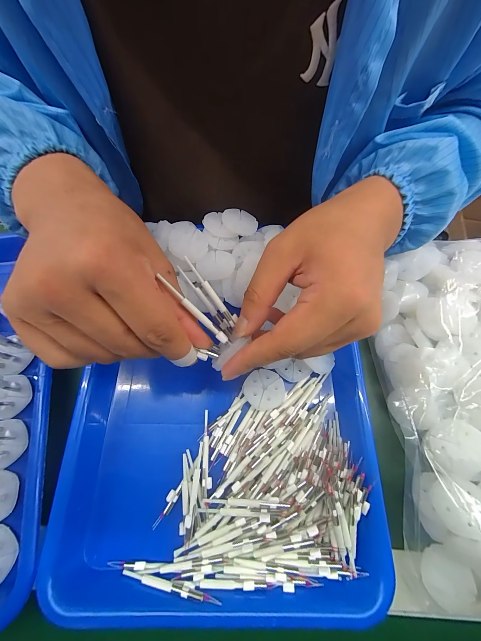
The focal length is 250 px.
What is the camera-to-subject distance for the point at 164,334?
137 millimetres

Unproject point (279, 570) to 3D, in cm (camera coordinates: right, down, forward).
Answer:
(2.8, 17.8, 18.0)

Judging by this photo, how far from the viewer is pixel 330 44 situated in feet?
0.518

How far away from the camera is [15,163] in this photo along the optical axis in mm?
169

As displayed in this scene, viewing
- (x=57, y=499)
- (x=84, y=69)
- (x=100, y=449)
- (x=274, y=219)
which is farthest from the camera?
(x=274, y=219)

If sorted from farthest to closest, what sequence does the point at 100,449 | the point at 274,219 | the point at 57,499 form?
the point at 274,219
the point at 100,449
the point at 57,499

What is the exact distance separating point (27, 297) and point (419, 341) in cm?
29.4

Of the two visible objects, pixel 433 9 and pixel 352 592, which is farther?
pixel 352 592

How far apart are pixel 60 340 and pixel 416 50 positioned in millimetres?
274

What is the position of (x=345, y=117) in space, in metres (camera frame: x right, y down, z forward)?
(0.070, -0.135, 0.169)

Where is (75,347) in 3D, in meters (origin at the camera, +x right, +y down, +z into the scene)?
(-0.092, 0.015, 0.141)

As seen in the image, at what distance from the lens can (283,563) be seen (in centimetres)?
18.4

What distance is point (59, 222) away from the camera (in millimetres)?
133

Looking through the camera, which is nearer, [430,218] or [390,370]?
[430,218]

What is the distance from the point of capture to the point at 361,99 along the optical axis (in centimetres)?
15.9

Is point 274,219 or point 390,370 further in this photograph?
point 274,219

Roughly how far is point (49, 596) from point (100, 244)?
232 millimetres

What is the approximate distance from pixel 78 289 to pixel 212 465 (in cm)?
17.6

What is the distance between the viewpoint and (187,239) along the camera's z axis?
0.248m

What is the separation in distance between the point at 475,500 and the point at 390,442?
0.200 feet

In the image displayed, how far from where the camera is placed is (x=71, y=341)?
13.8cm

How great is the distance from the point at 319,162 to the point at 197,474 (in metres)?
0.276

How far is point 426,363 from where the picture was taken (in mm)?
221
